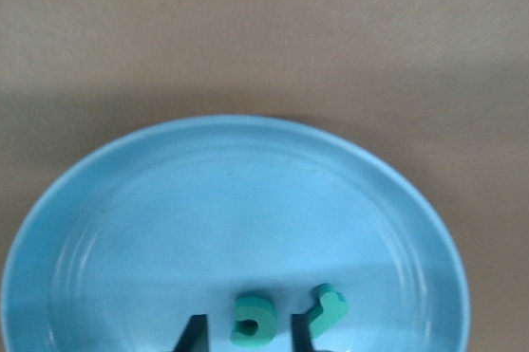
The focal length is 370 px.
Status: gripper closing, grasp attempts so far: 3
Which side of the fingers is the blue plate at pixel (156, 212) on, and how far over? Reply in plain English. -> From here, 4.0 cm to the left.
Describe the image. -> A robot gripper reaches over a shallow blue dish holding two small green number-shaped pieces on a plain brown surface.
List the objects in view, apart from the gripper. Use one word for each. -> plate, numbers
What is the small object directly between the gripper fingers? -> A green number-shaped piece
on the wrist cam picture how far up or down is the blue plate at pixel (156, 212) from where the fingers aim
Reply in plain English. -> Move 5.6 cm up.
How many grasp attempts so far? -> 3 attempts
